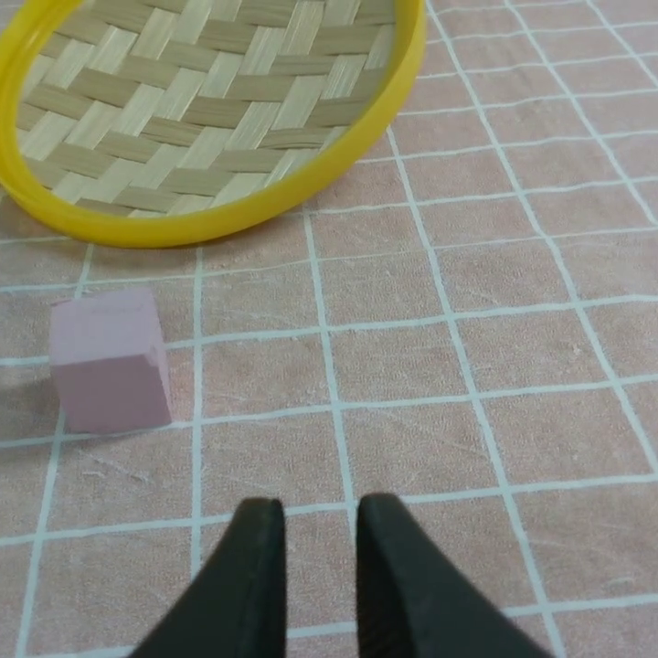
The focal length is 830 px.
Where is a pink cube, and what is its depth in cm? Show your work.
Location: (109, 359)
Opposite edges: (99, 294), (116, 432)
Size in the image = √((116 − 99)² + (432 − 294)²) = 139 px
Actual size ≈ 4.8 cm
Depth = focal length × actual size / size in the image = 830 × 4.8 / 139 = 28.7 cm
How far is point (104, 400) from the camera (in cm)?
27.3
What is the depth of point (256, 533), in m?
0.101
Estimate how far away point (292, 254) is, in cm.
34.9
